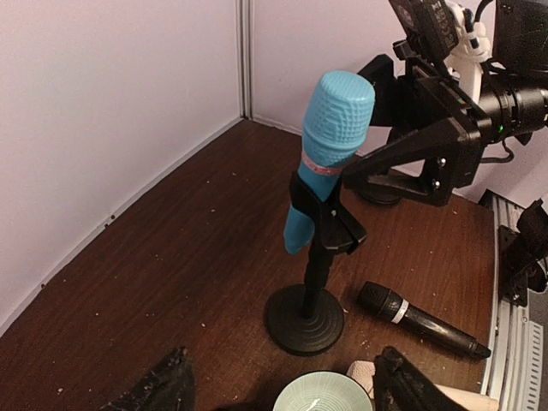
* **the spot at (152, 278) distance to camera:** 42.6 cm
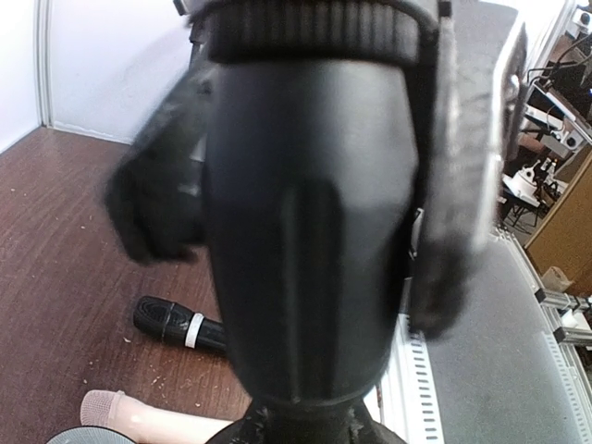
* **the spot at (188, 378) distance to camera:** 28.0 cm
